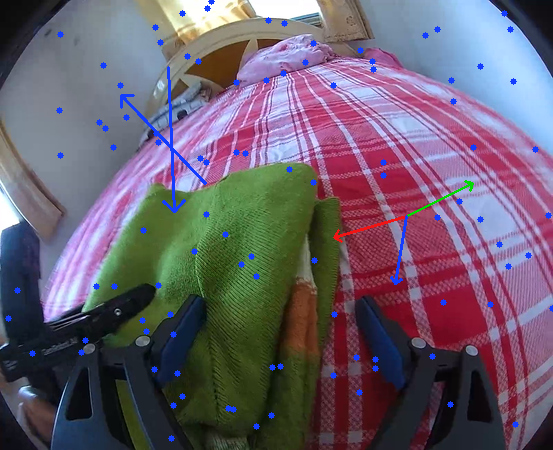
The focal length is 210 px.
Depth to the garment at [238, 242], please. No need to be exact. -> 5 inches
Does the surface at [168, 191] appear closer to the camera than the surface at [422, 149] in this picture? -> No
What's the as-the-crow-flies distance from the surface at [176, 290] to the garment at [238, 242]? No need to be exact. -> 2 inches
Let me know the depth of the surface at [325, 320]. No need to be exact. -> 4 inches
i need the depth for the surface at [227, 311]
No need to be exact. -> 4 inches
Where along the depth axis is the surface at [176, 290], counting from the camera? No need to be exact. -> 5 inches
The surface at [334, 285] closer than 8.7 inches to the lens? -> Yes
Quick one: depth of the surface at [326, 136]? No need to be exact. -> 9 inches
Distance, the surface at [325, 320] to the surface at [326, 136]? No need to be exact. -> 9 inches
